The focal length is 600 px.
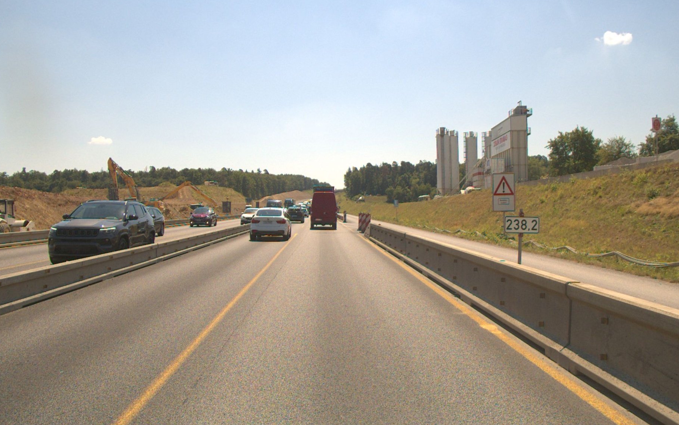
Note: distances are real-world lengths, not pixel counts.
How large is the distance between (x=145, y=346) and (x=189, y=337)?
1.90ft

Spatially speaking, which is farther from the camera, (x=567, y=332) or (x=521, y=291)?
(x=521, y=291)

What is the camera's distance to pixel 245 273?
13933 millimetres

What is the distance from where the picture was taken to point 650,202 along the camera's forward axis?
26.5 m

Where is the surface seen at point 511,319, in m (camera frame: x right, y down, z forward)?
(2.22, 1.32, 7.79)

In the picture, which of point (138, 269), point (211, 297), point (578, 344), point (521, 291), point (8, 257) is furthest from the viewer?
point (8, 257)

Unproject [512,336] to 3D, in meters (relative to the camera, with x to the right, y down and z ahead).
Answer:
(2.09, 1.43, 7.26)

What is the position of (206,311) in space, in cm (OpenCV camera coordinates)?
(-198, 141, 897)

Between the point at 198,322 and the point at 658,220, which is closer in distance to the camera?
the point at 198,322

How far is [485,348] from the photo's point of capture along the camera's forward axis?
665 cm

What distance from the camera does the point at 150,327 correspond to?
7662mm

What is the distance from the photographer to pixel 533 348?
6806 millimetres

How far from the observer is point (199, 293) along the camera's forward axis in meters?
10.7

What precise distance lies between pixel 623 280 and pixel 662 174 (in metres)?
18.1

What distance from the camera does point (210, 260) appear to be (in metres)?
17.4

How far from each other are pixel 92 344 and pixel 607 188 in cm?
3142

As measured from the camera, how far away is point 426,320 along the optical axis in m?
8.32

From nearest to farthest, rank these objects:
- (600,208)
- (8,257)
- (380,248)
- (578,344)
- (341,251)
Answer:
(578,344), (8,257), (341,251), (380,248), (600,208)

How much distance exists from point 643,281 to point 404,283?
5489 millimetres

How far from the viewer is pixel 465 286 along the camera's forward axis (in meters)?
10.5

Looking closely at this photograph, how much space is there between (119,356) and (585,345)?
466cm

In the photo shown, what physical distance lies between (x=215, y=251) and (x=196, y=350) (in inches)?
576

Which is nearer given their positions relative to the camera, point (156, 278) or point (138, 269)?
point (156, 278)
